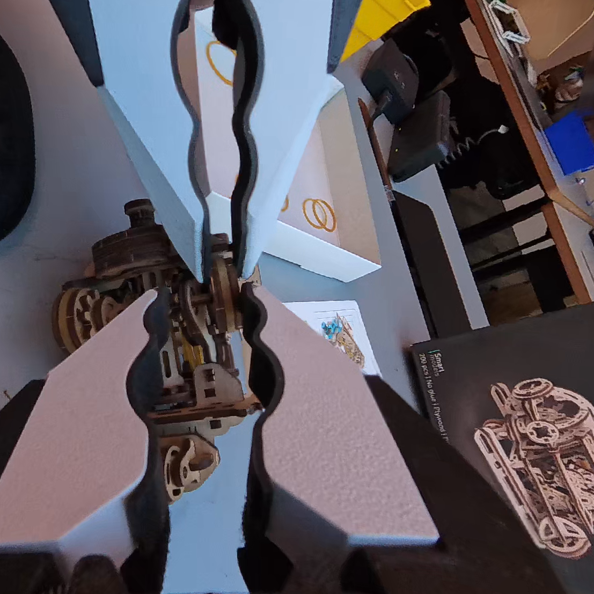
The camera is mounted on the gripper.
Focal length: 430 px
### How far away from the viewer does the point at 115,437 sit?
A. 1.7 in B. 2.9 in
B

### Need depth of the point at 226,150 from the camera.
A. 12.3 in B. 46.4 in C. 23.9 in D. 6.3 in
A

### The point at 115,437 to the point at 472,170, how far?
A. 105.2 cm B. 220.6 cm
B

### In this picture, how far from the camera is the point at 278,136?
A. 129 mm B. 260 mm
A

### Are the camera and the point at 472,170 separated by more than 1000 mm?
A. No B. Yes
B

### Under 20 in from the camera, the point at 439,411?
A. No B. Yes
B

